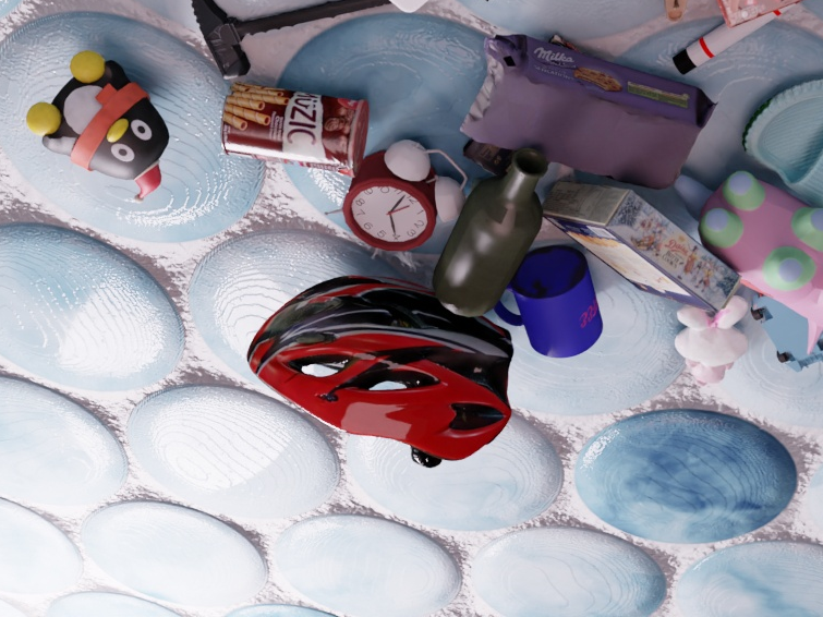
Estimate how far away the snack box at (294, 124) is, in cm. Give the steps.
Opposite edges: (221, 118), (367, 138)
True span ≈ 13.4 cm
Apparent span = sqrt((367 - 221)^2 + (138 - 118)^2) = 147 px
Focal length ≈ 1000 px
Depth = focal length * true span / apparent span = 1000 * 13.4 / 147 = 91.2 cm
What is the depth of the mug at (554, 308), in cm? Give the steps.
Opposite edges: (551, 245), (551, 358)
True span ≈ 11.4 cm
Apparent span = 358 - 245 = 113 px
Depth = focal length * true span / apparent span = 1000 * 11.4 / 113 = 100.9 cm
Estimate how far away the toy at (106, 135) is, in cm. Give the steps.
Opposite edges: (37, 102), (147, 195)
True span ≈ 13.2 cm
Apparent span = sqrt((147 - 37)^2 + (195 - 102)^2) = 144 px
Depth = focal length * true span / apparent span = 1000 * 13.2 / 144 = 91.7 cm
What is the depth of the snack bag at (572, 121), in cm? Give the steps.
Opposite edges: (482, 85), (694, 144)
True span ≈ 18.9 cm
Apparent span = sqrt((694 - 482)^2 + (144 - 85)^2) = 220 px
Depth = focal length * true span / apparent span = 1000 * 18.9 / 220 = 85.9 cm
